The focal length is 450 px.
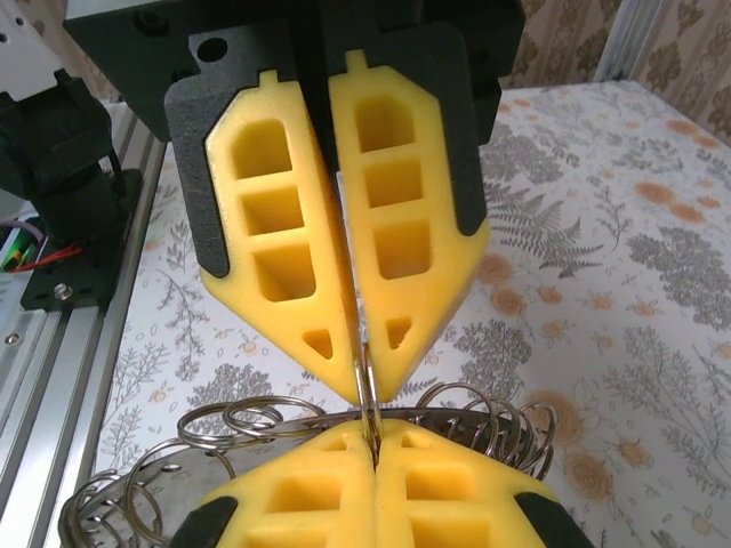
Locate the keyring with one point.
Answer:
(368, 397)

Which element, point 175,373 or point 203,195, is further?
point 175,373

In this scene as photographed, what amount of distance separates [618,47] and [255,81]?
852 mm

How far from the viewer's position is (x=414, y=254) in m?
0.092

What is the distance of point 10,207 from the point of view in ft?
1.583

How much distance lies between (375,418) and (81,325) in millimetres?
368

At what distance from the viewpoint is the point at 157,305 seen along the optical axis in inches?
14.97

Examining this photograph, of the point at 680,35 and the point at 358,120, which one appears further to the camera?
the point at 680,35

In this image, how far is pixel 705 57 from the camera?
0.620 metres

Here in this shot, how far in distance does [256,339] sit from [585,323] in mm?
270

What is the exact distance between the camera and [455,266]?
8.4cm

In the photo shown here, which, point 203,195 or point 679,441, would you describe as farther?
point 679,441

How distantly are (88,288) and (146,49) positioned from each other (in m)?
0.350

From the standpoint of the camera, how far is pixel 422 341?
0.085 m

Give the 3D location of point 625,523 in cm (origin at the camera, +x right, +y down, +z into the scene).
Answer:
(15.4, 15.0, 26.4)

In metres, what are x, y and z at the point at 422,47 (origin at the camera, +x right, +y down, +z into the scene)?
(0.010, -0.043, 0.084)

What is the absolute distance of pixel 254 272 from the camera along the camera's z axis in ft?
0.280

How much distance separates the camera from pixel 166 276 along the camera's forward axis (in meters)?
0.403
